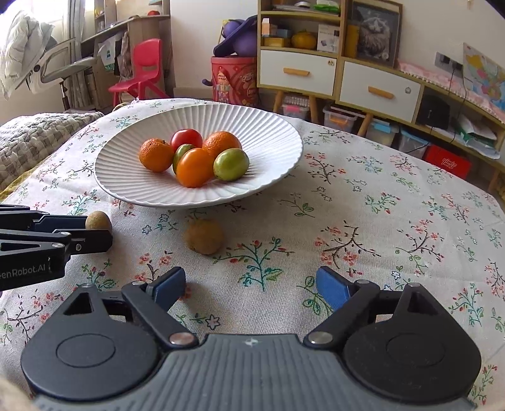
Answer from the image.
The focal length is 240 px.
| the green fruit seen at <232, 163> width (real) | 30 mm. |
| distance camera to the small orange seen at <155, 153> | 207 mm. |
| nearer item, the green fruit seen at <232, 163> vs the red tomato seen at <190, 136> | The green fruit. |
